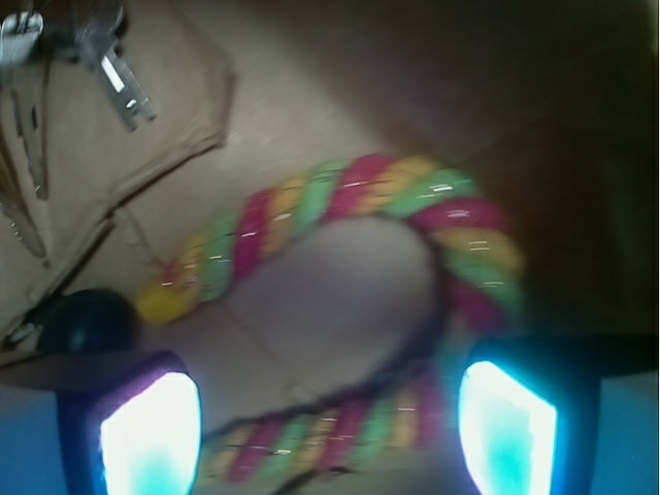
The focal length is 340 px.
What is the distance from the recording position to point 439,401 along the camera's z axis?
98mm

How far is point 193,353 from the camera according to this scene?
0.11 meters

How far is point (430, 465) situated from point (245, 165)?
0.414 feet

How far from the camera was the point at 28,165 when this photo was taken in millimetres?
94

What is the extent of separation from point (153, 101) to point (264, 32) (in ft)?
0.12

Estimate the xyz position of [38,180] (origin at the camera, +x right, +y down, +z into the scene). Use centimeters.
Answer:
(-8.1, -2.1, 9.5)

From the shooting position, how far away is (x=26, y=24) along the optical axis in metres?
0.08

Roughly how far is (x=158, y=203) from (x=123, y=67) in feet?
0.13

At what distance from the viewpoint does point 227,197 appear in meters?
0.10

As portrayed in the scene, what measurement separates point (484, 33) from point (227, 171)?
0.09 meters

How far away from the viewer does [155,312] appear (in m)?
0.09

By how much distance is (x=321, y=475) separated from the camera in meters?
0.12

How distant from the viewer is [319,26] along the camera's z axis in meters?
0.10

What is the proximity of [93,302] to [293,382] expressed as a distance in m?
0.07

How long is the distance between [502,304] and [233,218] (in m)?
0.08

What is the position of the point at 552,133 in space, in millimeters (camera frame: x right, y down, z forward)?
(81, -40, 110)

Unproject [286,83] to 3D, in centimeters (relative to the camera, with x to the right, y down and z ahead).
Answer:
(-0.8, -5.1, 10.0)

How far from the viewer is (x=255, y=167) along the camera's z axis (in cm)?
10.4
